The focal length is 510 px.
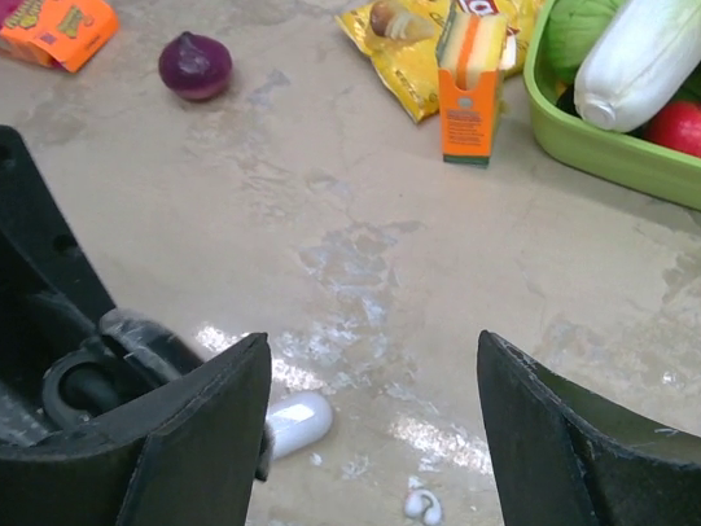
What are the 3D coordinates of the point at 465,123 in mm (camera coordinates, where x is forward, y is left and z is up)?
(460, -104, 125)

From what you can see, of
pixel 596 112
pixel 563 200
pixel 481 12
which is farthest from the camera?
pixel 481 12

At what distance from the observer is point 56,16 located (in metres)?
0.611

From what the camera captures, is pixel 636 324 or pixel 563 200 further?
pixel 563 200

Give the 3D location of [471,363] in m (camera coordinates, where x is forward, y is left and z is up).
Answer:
(0.415, -0.100, -0.083)

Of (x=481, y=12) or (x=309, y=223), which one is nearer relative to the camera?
(x=309, y=223)

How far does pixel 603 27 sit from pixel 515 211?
178 mm

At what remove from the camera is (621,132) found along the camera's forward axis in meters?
0.408

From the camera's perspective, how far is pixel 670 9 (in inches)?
14.82

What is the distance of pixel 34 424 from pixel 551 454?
13.3 cm

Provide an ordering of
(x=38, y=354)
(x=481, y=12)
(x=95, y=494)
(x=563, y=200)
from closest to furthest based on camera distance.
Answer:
(x=95, y=494) → (x=38, y=354) → (x=563, y=200) → (x=481, y=12)

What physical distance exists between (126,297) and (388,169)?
0.908 feet

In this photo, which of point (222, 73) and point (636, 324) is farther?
point (222, 73)

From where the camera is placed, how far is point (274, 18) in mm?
639

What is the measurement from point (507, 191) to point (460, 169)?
51 millimetres

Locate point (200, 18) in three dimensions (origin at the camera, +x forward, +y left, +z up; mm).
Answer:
(652, 186, 304)

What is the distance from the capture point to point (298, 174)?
52.3 cm

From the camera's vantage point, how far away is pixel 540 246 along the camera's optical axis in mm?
458

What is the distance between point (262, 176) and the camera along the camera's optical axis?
20.68 inches

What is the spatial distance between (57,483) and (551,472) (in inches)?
2.81

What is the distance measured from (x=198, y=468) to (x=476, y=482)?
0.333m

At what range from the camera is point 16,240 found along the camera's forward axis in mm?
161

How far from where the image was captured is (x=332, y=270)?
0.468 metres
